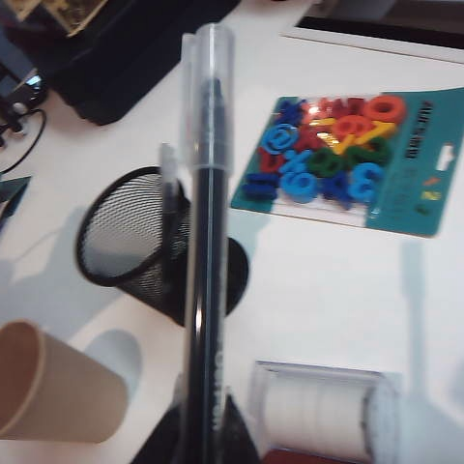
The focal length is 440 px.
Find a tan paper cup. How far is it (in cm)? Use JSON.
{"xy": [28, 367], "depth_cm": 32.2}
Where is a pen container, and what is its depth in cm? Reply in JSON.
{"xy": [122, 246], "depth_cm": 33.2}
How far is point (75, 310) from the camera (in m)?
0.421
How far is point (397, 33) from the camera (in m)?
0.407
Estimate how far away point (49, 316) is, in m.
0.434
